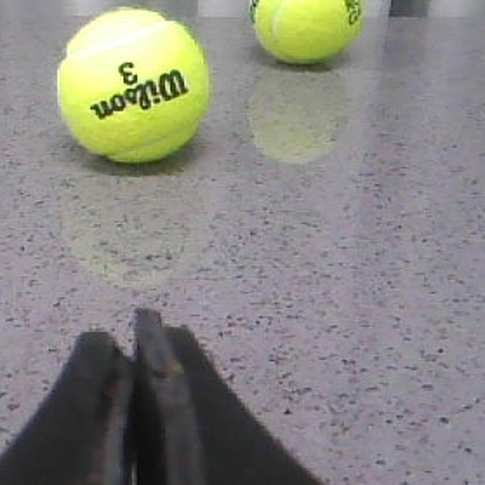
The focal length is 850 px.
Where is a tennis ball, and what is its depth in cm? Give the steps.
Pixel: (134, 73)
Opposite edges: (133, 9), (133, 162)
Apparent size = 162 - 9 = 153 px
Real size ~ 6.7 cm
Distance from the camera = focal length * real size / apparent size = 850 * 6.7 / 153 = 37.2 cm
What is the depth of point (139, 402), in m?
0.108
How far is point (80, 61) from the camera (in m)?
0.369
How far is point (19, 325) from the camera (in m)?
0.273
